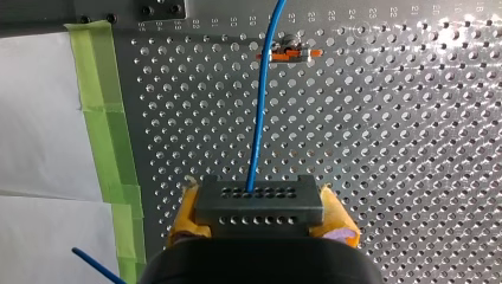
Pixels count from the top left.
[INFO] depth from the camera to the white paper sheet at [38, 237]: 50 cm
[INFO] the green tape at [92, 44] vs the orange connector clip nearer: The orange connector clip
